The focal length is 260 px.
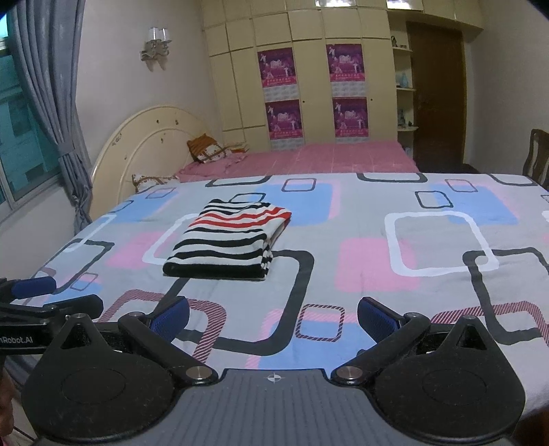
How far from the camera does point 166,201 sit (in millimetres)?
906

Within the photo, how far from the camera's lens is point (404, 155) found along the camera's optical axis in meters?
1.815

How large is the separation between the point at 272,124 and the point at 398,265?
2792 millimetres

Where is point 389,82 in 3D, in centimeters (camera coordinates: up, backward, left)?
(175.6, -232.7, -128.9)

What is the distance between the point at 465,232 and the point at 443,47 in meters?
3.524

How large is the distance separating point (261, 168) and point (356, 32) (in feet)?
6.486

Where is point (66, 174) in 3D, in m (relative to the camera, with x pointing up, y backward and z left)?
(0.342, -1.037, 1.147)

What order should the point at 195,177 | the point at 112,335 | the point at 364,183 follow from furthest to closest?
the point at 195,177
the point at 364,183
the point at 112,335

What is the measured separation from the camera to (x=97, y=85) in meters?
1.182

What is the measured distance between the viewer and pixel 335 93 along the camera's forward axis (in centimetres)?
253.1

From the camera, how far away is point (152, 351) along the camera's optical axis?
0.064 m

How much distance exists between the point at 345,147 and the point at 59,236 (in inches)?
89.41

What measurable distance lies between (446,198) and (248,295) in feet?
2.133

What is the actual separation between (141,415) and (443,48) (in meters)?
4.055

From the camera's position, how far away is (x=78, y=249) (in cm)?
66.2

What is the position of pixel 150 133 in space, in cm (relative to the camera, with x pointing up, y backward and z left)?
(80.4, -172.0, 97.2)

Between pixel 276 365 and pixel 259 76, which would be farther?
pixel 259 76

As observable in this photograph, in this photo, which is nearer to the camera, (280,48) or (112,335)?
(112,335)

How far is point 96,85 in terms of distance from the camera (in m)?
1.174

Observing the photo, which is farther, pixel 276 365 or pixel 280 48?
pixel 280 48

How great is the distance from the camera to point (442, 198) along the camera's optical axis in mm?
659

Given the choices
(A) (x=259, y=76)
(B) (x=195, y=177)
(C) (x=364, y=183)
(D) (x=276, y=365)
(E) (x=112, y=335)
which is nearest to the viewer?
(E) (x=112, y=335)

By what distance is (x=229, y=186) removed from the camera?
37.34 inches
